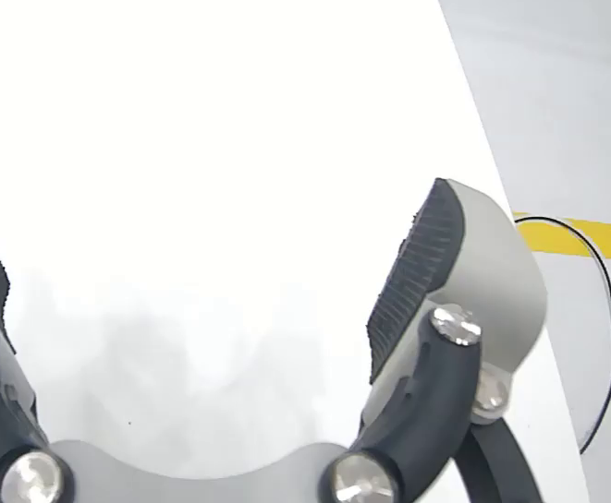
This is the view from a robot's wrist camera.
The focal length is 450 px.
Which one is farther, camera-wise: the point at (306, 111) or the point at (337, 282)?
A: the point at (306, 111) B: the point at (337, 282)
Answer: A
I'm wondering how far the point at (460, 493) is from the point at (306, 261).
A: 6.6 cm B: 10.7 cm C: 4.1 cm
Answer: B
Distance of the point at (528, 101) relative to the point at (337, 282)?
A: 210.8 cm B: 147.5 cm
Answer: B
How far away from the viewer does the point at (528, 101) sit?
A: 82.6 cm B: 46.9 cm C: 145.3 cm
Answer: C
